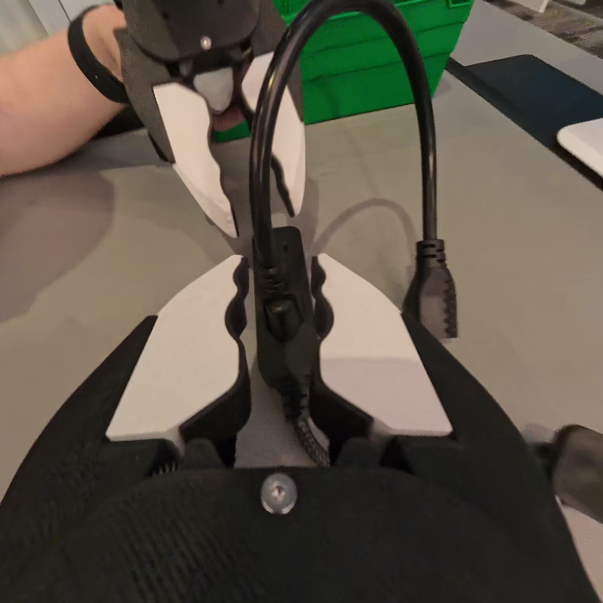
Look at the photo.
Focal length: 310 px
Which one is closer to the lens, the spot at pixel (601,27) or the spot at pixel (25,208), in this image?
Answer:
the spot at pixel (25,208)
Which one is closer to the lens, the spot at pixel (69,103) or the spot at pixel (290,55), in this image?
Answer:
the spot at pixel (290,55)
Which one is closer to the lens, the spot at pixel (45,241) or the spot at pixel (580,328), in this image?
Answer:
the spot at pixel (580,328)
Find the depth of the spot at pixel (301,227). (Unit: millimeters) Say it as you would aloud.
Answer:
two hundred sixty-eight millimetres
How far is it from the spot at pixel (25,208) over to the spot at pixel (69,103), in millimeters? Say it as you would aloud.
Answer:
one hundred seventeen millimetres
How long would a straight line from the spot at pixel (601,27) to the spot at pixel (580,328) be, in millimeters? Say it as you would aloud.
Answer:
three thousand two hundred seventy-three millimetres
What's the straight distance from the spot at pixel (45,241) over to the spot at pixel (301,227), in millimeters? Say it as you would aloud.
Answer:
two hundred forty millimetres
